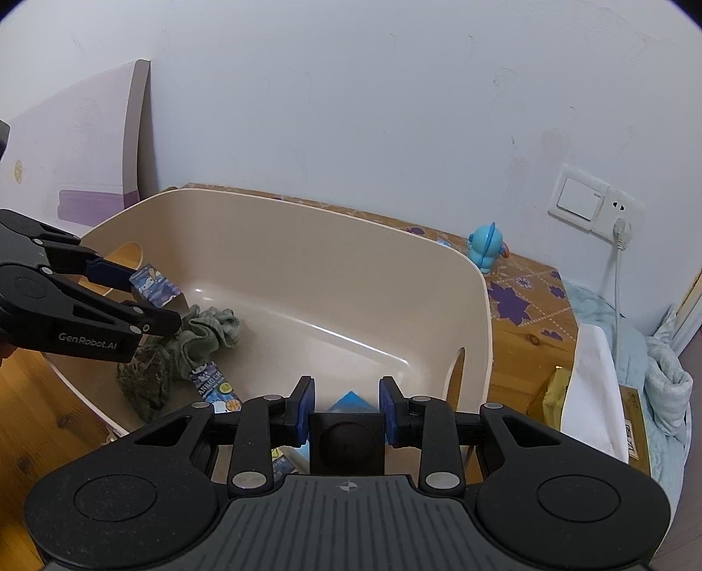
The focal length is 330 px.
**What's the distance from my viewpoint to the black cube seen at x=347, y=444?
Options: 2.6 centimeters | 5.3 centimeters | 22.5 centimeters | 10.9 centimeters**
10.9 centimeters

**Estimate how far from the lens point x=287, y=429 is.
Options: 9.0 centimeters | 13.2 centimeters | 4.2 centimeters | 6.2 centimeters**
9.0 centimeters

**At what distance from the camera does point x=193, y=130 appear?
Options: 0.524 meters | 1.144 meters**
0.524 meters

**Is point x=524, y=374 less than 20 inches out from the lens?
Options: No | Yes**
Yes

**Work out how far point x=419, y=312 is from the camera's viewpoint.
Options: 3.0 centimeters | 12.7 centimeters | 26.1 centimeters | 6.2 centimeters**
26.1 centimeters

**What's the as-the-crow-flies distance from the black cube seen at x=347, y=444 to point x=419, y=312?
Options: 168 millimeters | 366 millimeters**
168 millimeters

